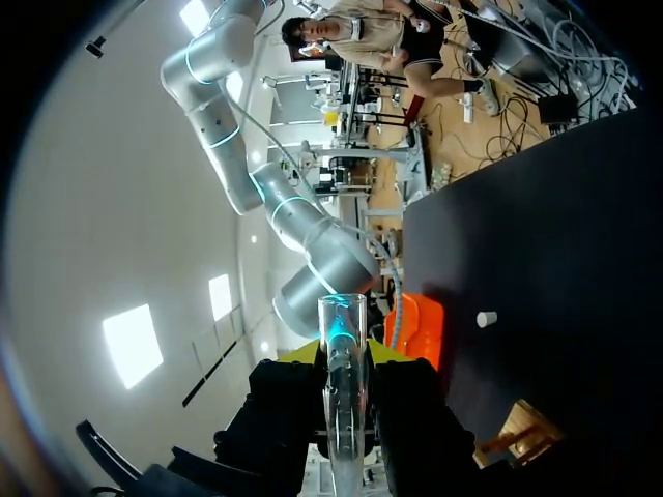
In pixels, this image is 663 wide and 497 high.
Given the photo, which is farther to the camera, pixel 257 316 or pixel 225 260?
pixel 257 316

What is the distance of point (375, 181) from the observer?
13.770ft

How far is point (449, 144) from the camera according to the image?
1474 mm

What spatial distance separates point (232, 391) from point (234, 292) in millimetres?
1696

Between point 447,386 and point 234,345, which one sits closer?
point 447,386

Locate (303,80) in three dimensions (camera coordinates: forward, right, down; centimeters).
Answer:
(451.6, -109.8, -496.6)

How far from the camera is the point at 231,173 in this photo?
1.470 ft

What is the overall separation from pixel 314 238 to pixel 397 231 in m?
1.980

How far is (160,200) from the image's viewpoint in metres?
1.546

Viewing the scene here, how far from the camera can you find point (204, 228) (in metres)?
2.500

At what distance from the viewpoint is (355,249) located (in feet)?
1.091

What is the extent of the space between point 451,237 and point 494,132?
1146mm

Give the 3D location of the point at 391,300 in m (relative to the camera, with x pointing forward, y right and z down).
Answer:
(3.125, 0.705, 0.604)

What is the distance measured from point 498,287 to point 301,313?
289mm

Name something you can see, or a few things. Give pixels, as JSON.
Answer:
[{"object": "white ceiling", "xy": [94, 207]}]

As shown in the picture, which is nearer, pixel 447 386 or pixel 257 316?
pixel 447 386

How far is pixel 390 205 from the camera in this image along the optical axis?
129.61 inches

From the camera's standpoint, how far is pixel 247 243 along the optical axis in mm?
3838
